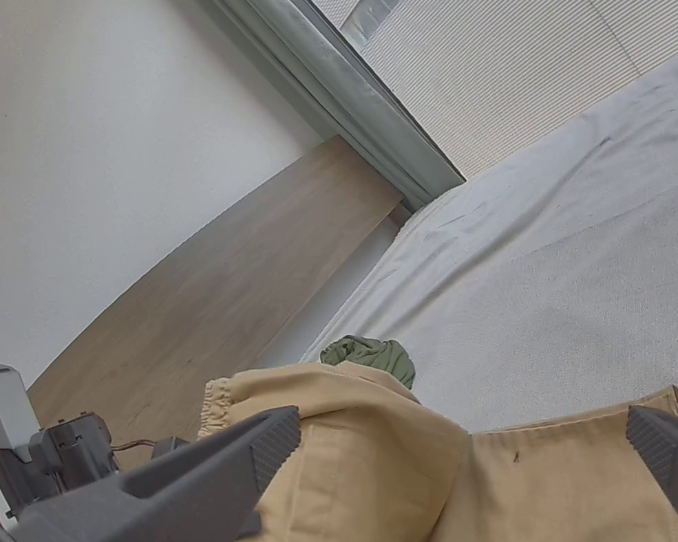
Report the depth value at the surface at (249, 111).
Roughly 139.6cm.
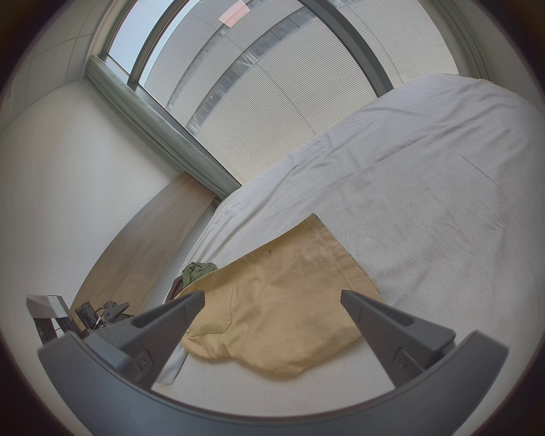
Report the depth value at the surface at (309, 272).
Roughly 24.1cm.
